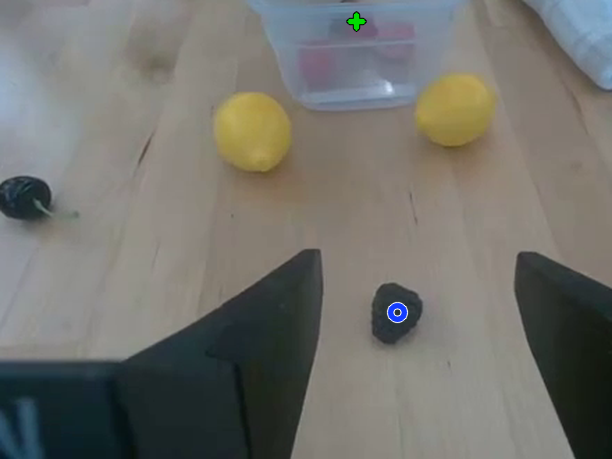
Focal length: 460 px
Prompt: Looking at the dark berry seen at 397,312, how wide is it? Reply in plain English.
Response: I'd estimate 2.2 centimetres.

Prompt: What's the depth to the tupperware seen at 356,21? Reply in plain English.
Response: Around 24.0 centimetres.

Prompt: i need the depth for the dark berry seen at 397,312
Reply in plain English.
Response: Roughly 20.9 centimetres from the viewpoint.

